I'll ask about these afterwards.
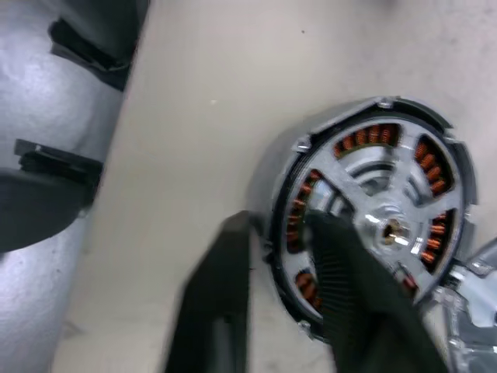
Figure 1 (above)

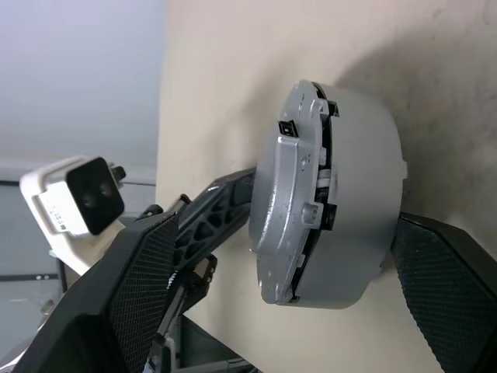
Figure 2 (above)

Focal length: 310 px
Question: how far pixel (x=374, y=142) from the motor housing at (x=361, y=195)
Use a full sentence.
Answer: The segment joining pixel (x=374, y=142) and the motor housing at (x=361, y=195) has a length of 0.7 inches.

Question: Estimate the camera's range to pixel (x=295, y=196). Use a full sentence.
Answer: The depth of pixel (x=295, y=196) is 3.4 inches.

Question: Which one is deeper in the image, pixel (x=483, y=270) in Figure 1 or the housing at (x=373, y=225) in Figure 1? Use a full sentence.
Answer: Measured from the camera, the farther of the housing at (x=373, y=225) in Figure 1 and pixel (x=483, y=270) in Figure 1 is pixel (x=483, y=270) in Figure 1.

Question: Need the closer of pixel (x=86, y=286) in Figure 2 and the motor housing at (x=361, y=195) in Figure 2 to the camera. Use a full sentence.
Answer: Looking at pixel (x=86, y=286) in Figure 2 and the motor housing at (x=361, y=195) in Figure 2, the camera sits closer to pixel (x=86, y=286) in Figure 2.

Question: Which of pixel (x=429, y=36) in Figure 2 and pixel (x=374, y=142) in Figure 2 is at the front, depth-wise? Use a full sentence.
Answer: Checking pixel (x=429, y=36) in Figure 2 against pixel (x=374, y=142) in Figure 2, the one with less depth is pixel (x=374, y=142) in Figure 2.

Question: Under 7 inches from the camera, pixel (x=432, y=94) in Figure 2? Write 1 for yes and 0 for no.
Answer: 1

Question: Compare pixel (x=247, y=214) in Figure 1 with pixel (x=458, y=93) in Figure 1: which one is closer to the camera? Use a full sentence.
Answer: Checking pixel (x=247, y=214) in Figure 1 against pixel (x=458, y=93) in Figure 1, the one with less depth is pixel (x=247, y=214) in Figure 1.

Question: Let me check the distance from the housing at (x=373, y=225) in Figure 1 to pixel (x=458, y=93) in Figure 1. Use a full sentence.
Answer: The distance from the housing at (x=373, y=225) in Figure 1 to pixel (x=458, y=93) in Figure 1 is 3.9 inches.

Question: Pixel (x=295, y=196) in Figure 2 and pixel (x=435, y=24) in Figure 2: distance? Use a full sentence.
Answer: The actual distance between pixel (x=295, y=196) in Figure 2 and pixel (x=435, y=24) in Figure 2 is close to 3.5 inches.

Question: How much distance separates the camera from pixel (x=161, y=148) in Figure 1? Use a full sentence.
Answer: The camera is separated from pixel (x=161, y=148) in Figure 1 by 4.4 inches.

